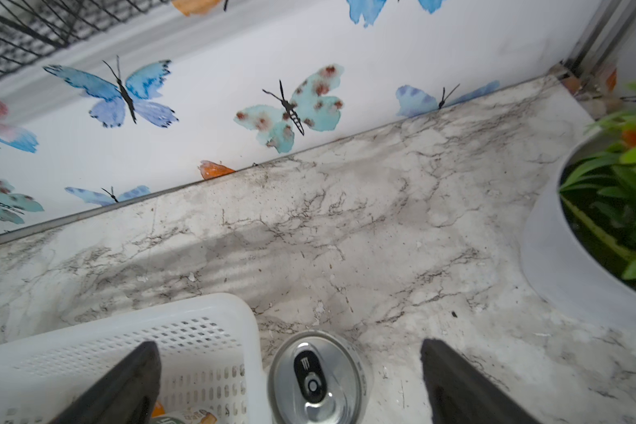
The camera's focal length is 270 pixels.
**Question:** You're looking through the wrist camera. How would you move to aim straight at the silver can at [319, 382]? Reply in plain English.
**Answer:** The planar move that aligns the end effector with the silver can at [319, 382] is 1.9 cm right and 6.4 cm down.

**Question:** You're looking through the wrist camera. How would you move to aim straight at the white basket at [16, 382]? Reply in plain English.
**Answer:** The planar move that aligns the end effector with the white basket at [16, 382] is 29.5 cm left and 21.0 cm down.

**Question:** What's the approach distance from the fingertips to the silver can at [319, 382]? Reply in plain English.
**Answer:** Ignoring sideways offset, the silver can at [319, 382] is ahead of the fingertips along the gripper's axis by 3.3 cm.

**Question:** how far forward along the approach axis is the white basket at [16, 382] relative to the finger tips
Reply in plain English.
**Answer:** Measured along the approach axis, the fingertips are short of the white basket at [16, 382] by 12.2 cm.

